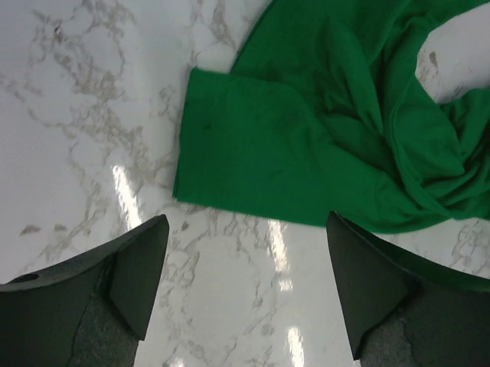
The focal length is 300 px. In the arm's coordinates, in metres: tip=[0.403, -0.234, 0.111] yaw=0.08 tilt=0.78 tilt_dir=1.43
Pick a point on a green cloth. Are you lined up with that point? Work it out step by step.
Green cloth: at (320, 124)
Going straight down, the gripper lands at: (223, 193)
Error right in the image ≈ 0.078 m
Error up in the image ≈ 0.055 m
Image right, in the arm's axes = (cos(yaw), sin(yaw)) = (cos(0.08), sin(0.08)) = (0.997, 0.080)
Image up, in the arm's axes = (-sin(yaw), cos(yaw)) = (-0.080, 0.997)
Move = error right * image right + error up * image up = 0.078 * (0.997, 0.080) + 0.055 * (-0.080, 0.997) = (0.073, 0.061) m
Target = tip + move = (0.403, -0.234) + (0.073, 0.061) = (0.476, -0.173) m
Length of the move = sqrt(0.073^2 + 0.061^2) = 0.095 m
Lined up (within 0.02 m)? 0.095 >= 0.02, so no
